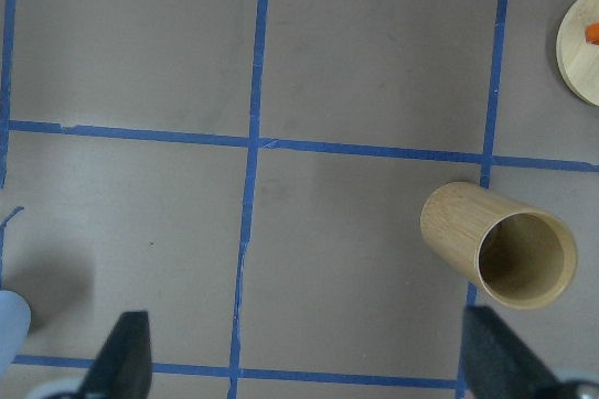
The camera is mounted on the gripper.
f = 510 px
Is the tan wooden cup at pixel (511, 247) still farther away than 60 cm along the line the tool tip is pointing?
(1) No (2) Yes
1
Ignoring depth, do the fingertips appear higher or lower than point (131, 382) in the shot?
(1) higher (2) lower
1
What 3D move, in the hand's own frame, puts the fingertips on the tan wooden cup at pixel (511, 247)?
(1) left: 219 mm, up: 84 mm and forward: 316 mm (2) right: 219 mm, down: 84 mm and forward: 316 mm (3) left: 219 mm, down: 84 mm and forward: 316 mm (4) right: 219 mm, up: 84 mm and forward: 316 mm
2
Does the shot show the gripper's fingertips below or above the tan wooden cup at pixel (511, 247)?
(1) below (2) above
1
